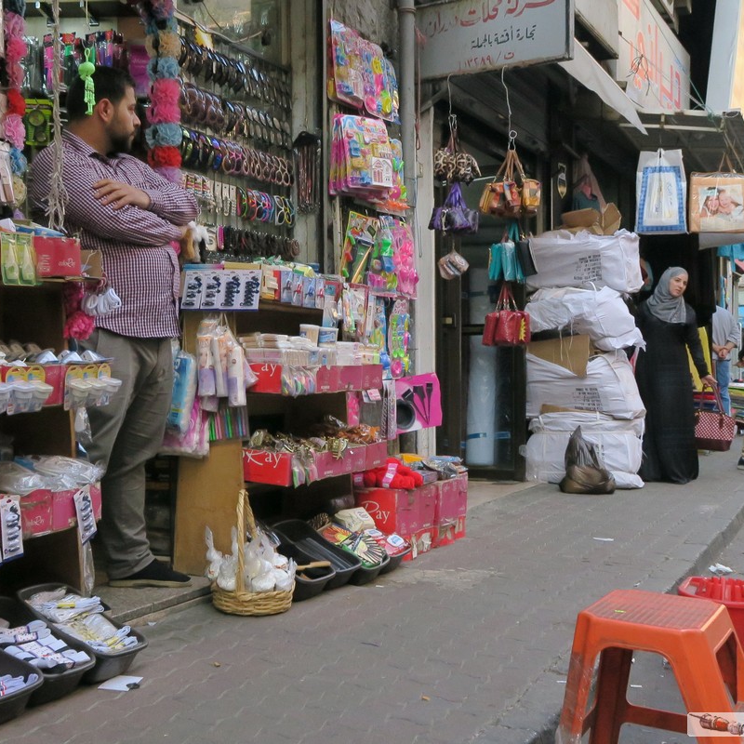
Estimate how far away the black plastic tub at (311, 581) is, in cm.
458.2
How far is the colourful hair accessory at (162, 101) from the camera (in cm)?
458.2
